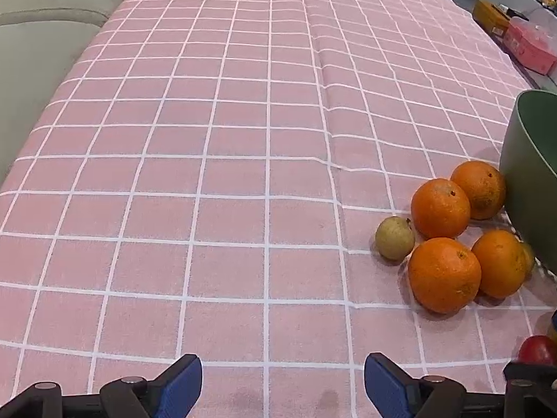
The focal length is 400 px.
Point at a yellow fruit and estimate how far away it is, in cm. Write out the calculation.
Location: (394, 236)
Endpoints: (388, 218), (400, 260)
Span in pixels = sqrt((400 - 388)^2 + (260 - 218)^2) = 44 px
True span ≈ 2.8 cm
Depth = focal length * true span / span in pixels = 400 * 2.8 / 44 = 25.5 cm
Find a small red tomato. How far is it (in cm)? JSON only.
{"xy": [536, 349], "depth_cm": 21.3}
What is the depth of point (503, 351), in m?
0.229
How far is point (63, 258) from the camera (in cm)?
22.3
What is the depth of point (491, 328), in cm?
23.8
